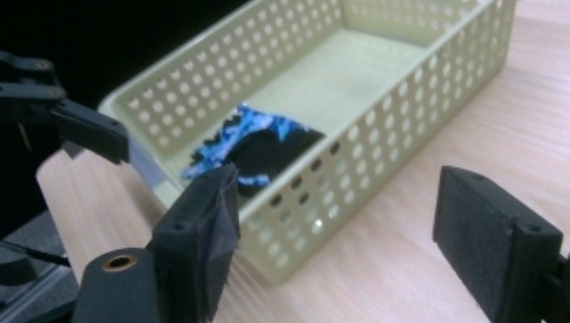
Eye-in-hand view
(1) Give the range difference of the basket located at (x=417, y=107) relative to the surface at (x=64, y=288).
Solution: -0.989 metres
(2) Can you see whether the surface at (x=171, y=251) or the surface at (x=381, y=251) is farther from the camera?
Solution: the surface at (x=381, y=251)
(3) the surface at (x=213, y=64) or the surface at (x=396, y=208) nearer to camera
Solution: the surface at (x=396, y=208)
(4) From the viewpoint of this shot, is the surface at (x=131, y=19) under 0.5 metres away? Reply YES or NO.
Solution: NO
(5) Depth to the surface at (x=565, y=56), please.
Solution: 0.286 metres
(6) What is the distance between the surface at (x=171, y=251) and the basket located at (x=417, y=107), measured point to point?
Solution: 0.210 metres
